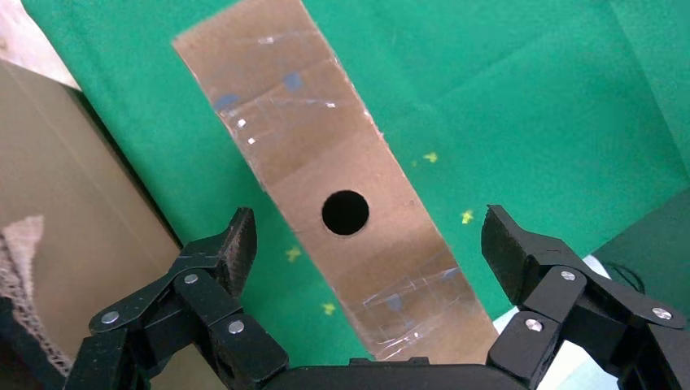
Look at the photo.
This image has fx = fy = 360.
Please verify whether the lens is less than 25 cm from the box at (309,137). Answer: Yes.
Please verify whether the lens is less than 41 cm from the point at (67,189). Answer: Yes.
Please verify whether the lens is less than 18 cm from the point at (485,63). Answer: No.
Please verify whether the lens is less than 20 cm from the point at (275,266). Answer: No.
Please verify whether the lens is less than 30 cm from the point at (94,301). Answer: Yes.
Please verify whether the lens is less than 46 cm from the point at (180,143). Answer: Yes.
